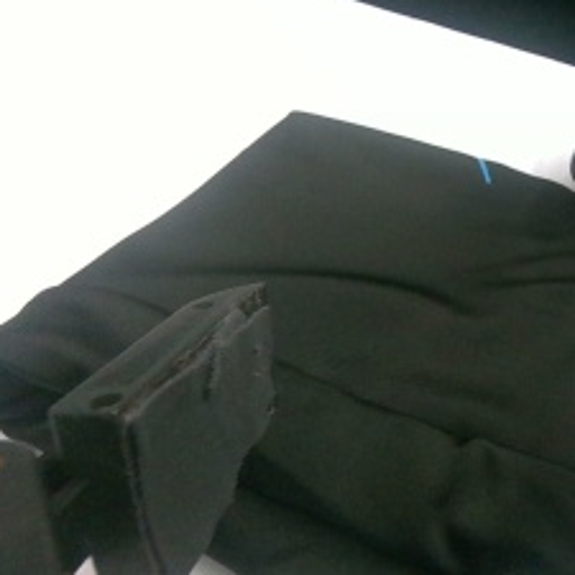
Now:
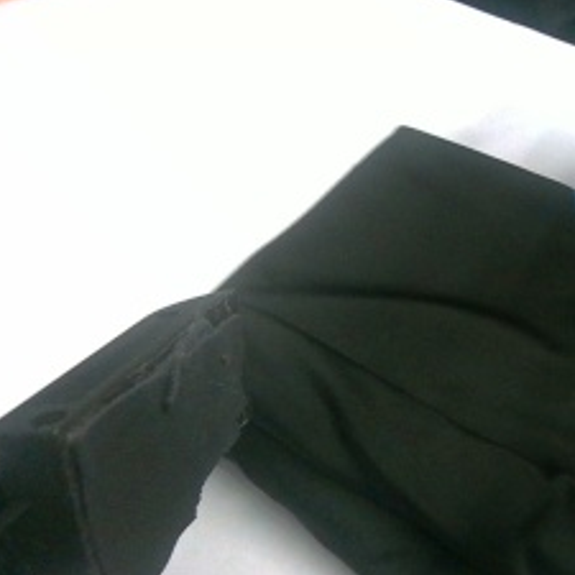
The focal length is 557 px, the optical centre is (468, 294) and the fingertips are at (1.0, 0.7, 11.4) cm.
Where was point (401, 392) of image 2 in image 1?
[288, 368]
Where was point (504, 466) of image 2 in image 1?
[408, 435]
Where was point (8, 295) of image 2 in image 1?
out of view
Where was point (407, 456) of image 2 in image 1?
[296, 436]
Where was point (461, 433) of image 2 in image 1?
[356, 404]
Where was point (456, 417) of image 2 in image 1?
[350, 389]
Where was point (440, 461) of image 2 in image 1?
[333, 436]
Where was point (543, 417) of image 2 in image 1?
[452, 381]
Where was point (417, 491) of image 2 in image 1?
[310, 474]
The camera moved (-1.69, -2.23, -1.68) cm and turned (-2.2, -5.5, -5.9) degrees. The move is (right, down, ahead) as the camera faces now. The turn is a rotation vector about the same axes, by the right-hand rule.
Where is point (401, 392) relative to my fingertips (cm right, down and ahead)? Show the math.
In image 1: (288, 368)
Lens distortion: small
With the camera's turn undone = (288, 368) rotated by (2.2, 5.5, 5.9) degrees = (341, 329)
Disparity in y = 329 − 392 = -63 px
Pixels from centre = 329 − 294 = 35 px
Depth = (focal length × move down − pixels from centre × move ahead) ÷ disparity = (557 × (-2.23) − 35 × (-1.68)) ÷ (-63) = (-1242.11 − (-58.8)) ÷ (-63) = -1183.31 ÷ (-63) = 18.8 cm
Right of the camera = (x − centre x) × depth ÷ focal length = (401 − 468) × 18.8 ÷ 557 = -2.3 cm
Down from the camera = (y − centre y) × depth ÷ focal length = (392 − 294) × 18.8 ÷ 557 = 3.3 cm
From the fingertips = (right, down, depth) − fingertips = (-2.3, 3.3, 18.8) − (1.0, 0.7, 11.4) = (-3.3, 2.6, 7.4) cm
Between the fingers? no
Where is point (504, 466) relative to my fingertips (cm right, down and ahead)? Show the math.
In image 1: (408, 435)
Lens distortion: small
With the camera's turn undone = (408, 435) rotated by (2.2, 5.5, 5.9) degrees = (449, 408)
Disparity in y = 408 − 466 = -58 px
Pixels from centre = 408 − 294 = 114 px
Depth = (focal length × move down − pixels from centre × move ahead) ÷ disparity = (557 × (-2.23) − 114 × (-1.68)) ÷ (-58) = (-1242.11 − (-191.52)) ÷ (-58) = -1050.59 ÷ (-58) = 18.1 cm
Right of the camera = (x − centre x) × depth ÷ focal length = (504 − 468) × 18.1 ÷ 557 = 1.2 cm
Down from the camera = (y − centre y) × depth ÷ focal length = (466 − 294) × 18.1 ÷ 557 = 5.6 cm
From the fingertips = (right, down, depth) − fingertips = (1.2, 5.6, 18.1) − (1.0, 0.7, 11.4) = (0.2, 4.9, 6.7) cm
Between the fingers? no
